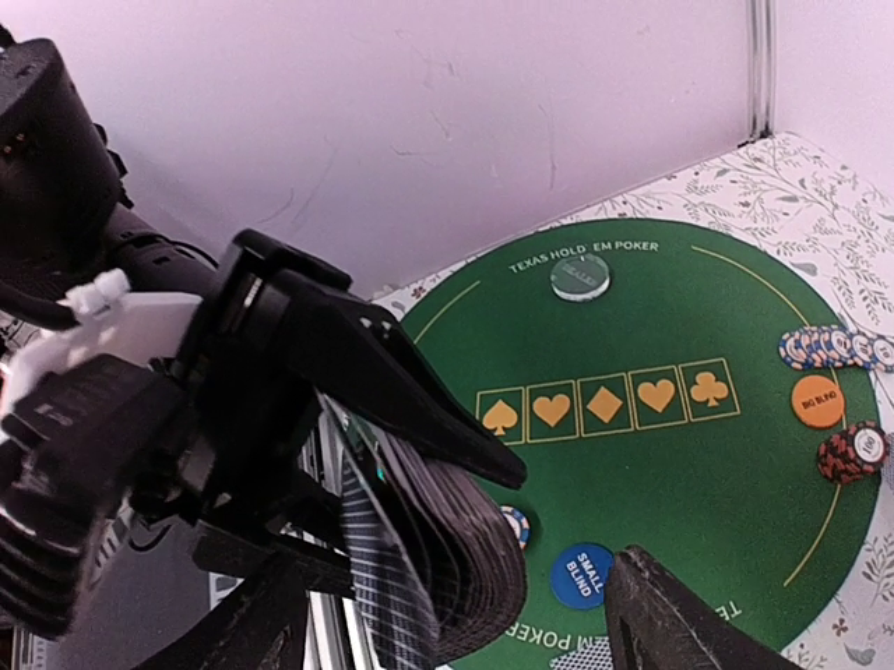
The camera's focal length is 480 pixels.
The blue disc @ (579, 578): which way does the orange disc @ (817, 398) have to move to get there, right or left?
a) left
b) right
a
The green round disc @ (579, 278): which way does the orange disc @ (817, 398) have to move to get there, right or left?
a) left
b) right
a
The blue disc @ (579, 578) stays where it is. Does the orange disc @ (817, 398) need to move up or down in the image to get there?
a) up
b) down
b
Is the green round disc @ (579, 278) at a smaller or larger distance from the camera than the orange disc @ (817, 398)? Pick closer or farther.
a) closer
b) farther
b
